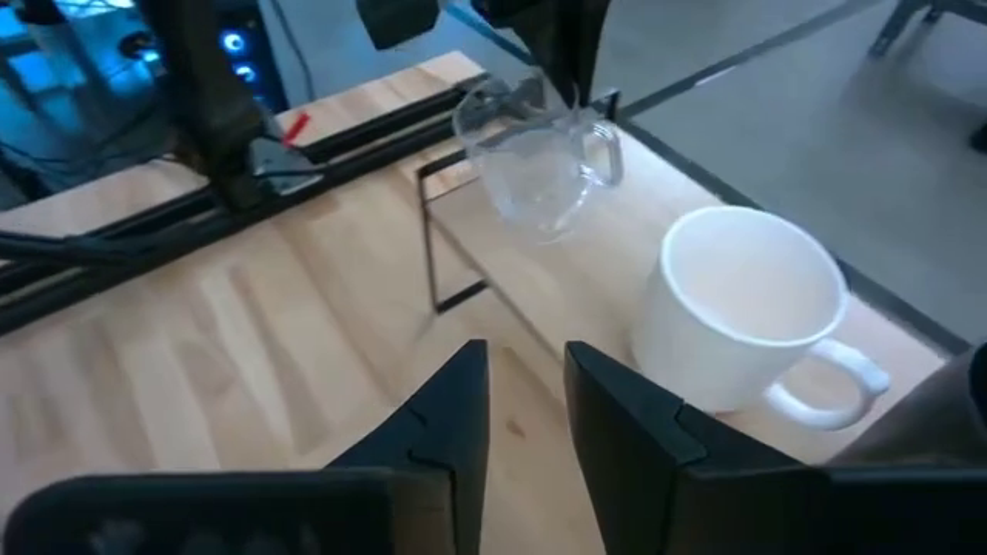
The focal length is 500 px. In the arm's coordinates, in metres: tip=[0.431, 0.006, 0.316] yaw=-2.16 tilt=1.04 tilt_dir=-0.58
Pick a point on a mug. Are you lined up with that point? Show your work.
Mug: at (753, 315)
Spot straight below the gripper: below the picture
Gap right in the picture ≈ 0.134 m
Gap up in the picture ≈ 0.106 m
Picture right, in the arm's axes = (cos(yaw), sin(yaw)) = (cos(-2.16), sin(-2.16)) = (-0.556, -0.831)
Picture up, in the arm's axes = (-sin(yaw), cos(yaw)) = (0.831, -0.556)
Move = gap right × picture right + gap up × picture up = 0.134 × (-0.556, -0.831) + 0.106 × (0.831, -0.556) = (0.014, -0.170) m
Goal = tip + move = (0.431, 0.006) + (0.014, -0.170) = (0.445, -0.164) m
Length of the move = √(0.014² + (-0.170)²) = 0.171 m
Lined up (within 0.02 m)? 0.171 ≥ 0.02, so no
